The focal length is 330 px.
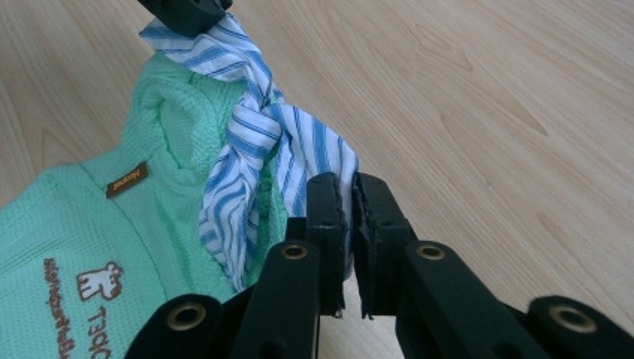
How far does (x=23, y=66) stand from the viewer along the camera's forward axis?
9.63 inches

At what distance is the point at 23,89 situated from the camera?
236 millimetres

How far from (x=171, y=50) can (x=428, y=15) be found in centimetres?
23.0

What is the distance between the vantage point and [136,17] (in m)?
0.266

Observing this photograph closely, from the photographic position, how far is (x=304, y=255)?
6.9 cm

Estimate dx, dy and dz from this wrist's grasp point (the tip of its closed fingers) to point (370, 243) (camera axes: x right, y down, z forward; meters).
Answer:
(0.004, 0.008, -0.036)

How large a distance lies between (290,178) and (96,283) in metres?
0.158

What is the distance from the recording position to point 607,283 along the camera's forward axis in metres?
0.188

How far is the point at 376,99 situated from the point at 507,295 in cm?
15.1

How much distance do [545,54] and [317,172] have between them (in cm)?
26.3

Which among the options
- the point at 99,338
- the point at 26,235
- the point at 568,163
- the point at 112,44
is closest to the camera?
the point at 99,338

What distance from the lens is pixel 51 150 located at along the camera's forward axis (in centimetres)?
21.7

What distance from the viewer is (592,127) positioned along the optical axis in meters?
0.230

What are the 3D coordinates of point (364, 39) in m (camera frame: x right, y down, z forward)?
(0.038, -0.112, 0.260)

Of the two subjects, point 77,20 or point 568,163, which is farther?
point 77,20

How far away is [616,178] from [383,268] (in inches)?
9.18

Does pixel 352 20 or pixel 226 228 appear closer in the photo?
pixel 226 228

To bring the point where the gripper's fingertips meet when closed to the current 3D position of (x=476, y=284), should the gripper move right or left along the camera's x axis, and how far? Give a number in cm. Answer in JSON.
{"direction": "right", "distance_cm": 2.1}

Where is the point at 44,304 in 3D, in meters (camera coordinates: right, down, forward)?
(-0.151, 0.070, 0.179)

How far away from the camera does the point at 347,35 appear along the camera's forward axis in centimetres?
26.2

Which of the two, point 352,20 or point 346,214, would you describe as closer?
point 346,214

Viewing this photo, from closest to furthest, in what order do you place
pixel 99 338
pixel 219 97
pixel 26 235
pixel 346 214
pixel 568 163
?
1. pixel 346 214
2. pixel 219 97
3. pixel 99 338
4. pixel 26 235
5. pixel 568 163

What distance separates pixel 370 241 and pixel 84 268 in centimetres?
18.8

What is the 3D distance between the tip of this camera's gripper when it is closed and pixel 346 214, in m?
0.020

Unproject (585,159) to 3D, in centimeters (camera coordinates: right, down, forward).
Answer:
(18.4, -1.4, 22.0)

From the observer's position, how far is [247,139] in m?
0.100

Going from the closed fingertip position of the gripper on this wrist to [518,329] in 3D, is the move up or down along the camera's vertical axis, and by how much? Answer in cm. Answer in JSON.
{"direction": "down", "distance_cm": 1.7}
